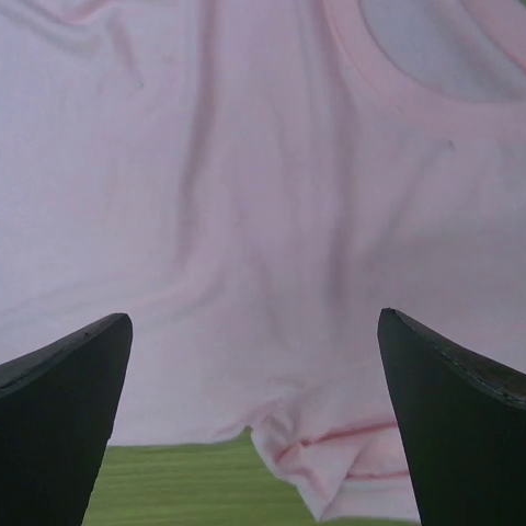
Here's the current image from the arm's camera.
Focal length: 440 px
- To bring the bunched sleeve located at <343, 460> within the gripper's grasp, should the gripper travel toward the camera image's right side?
= yes
- If a wiper moved leftward across the whole photo, which would it pass later, the collar located at <442, 88> or the bunched sleeve located at <343, 460>?
= the bunched sleeve
- From the camera's view, if a tape measure were pulled out from the gripper to reach the collar located at <442, 88>, which way would it extend, right or left?
= right
